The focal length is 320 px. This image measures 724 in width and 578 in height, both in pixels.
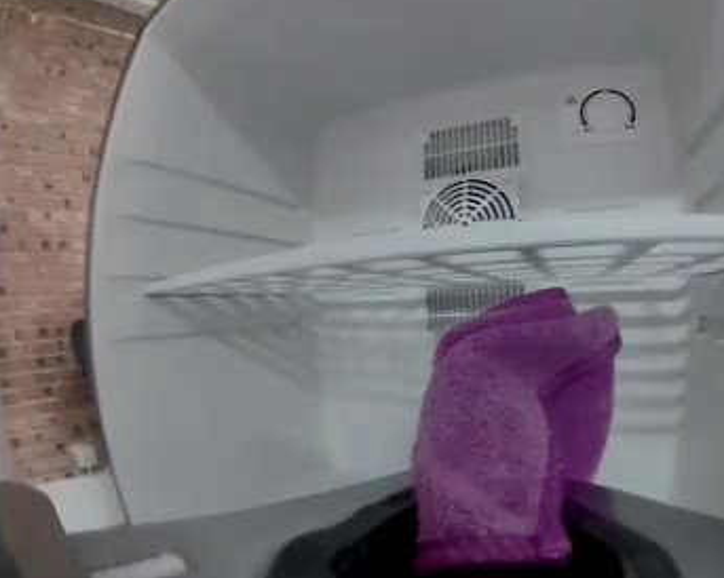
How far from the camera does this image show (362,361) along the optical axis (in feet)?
1.063

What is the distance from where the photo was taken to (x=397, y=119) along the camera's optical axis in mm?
298

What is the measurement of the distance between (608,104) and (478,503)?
0.288m

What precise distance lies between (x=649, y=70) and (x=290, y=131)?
335 millimetres

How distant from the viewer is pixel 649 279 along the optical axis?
0.167 m

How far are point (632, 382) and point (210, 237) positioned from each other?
0.353 metres

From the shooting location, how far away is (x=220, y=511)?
0.813 ft

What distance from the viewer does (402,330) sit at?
29.8 cm

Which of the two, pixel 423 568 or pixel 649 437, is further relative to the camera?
pixel 649 437

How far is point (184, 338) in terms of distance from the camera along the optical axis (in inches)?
9.84

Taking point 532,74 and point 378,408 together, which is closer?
point 532,74

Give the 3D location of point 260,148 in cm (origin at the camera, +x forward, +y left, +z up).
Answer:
(30.2, 9.9, 12.9)

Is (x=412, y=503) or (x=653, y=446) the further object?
(x=653, y=446)

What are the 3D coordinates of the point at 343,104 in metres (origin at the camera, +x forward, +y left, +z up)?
(0.308, 0.027, 0.182)

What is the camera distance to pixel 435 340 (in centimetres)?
27.7

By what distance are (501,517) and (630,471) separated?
20.9 cm

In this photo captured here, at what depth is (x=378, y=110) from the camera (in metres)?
0.310
